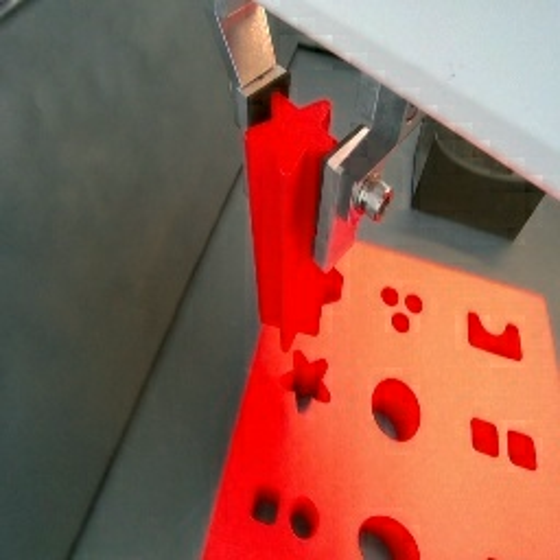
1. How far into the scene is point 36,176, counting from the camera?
The depth at point 36,176 is 25.7 centimeters.
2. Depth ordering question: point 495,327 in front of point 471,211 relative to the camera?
Yep.
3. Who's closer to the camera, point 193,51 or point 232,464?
When point 193,51 and point 232,464 are compared by distance to the camera, the closer is point 232,464.
